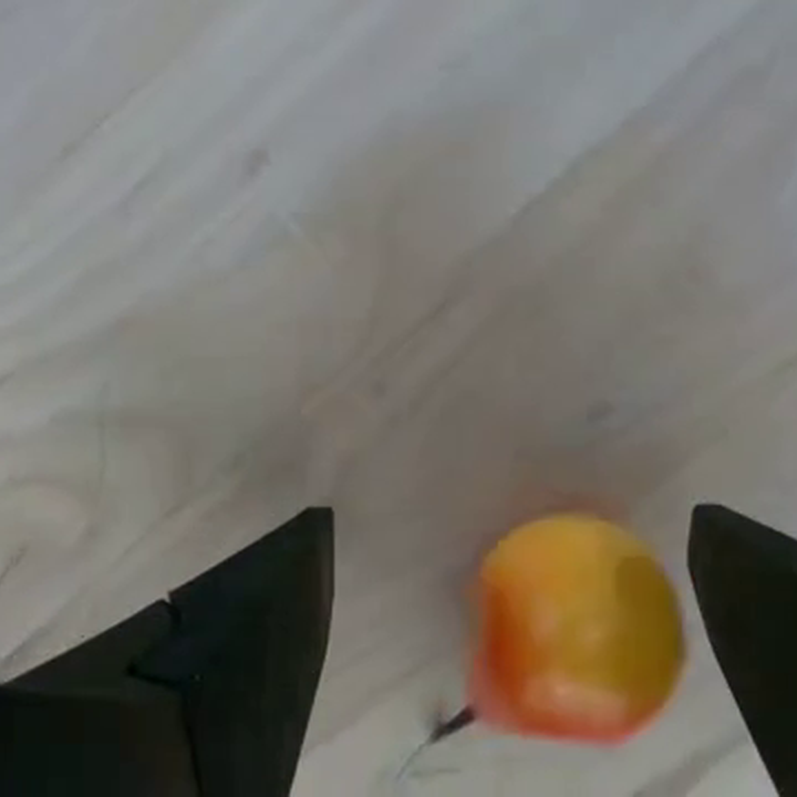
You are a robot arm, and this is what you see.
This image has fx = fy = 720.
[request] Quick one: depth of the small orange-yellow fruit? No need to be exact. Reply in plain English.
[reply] Estimated at 96mm.
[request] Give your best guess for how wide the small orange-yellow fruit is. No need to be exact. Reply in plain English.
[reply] Best guess: 29mm.
